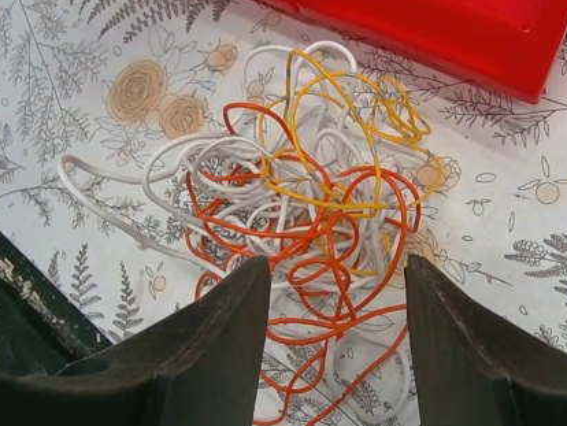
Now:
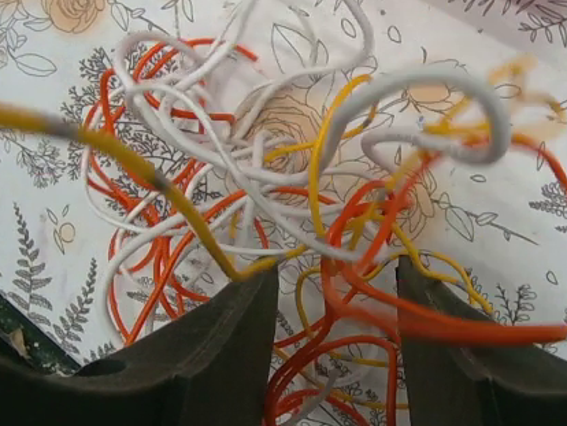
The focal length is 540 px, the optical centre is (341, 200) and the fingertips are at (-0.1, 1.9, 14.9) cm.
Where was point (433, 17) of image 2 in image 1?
[434, 129]
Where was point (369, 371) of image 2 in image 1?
[383, 386]
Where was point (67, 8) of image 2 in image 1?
[177, 124]
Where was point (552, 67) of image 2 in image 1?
[517, 161]
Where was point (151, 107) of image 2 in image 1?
[230, 186]
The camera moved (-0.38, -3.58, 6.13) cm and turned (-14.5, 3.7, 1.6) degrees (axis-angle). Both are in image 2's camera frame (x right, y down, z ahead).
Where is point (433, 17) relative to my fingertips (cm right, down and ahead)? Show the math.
In image 1: (434, 129)
Lens distortion: small
With the camera's turn undone = (434, 129) rotated by (14.5, -3.7, -1.6) degrees = (399, -19)
Shift in y = -19 - 17 = -36 px
Pixels from centre = -19 - 200 = -219 px
Depth = (focal length × move down - pixels from centre × move ahead) / shift = (540 × (-3.58) - (-219) × 6.13) / (-36) = (-1933.2 - (-1342.47)) / (-36) = -590.73 / (-36) = 16.4 cm
Right of the camera = (x - centre x) × depth / focal length = (433 - 341) × 16.4 / 540 = 2.8 cm
Down from the camera = (y - centre y) × depth / focal length = (17 - 200) × 16.4 / 540 = -5.6 cm
Offset = (right, down, depth) - fingertips = (2.8, -5.6, 16.4) - (-0.1, 1.9, 14.9) = (2.9, -7.5, 1.5) cm
Between the fingers? no
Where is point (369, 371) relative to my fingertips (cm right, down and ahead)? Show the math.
In image 1: (383, 386)
Lens distortion: small
With the camera's turn undone = (383, 386) rotated by (14.5, -3.7, -1.6) degrees = (350, 242)
Shift in y = 242 - 371 = -129 px
Pixels from centre = 242 - 200 = 42 px
Depth = (focal length × move down - pixels from centre × move ahead) / shift = (540 × (-3.58) - 42 × 6.13) / (-129) = (-1933.2 - 257.46) / (-129) = -2190.66 / (-129) = 17.0 cm
Right of the camera = (x - centre x) × depth / focal length = (369 - 341) × 17.0 / 540 = 0.9 cm
Down from the camera = (y - centre y) × depth / focal length = (371 - 200) × 17.0 / 540 = 5.4 cm
Offset = (right, down, depth) - fingertips = (0.9, 5.4, 17.0) - (-0.1, 1.9, 14.9) = (1.0, 3.5, 2.1) cm
Between the fingers? no
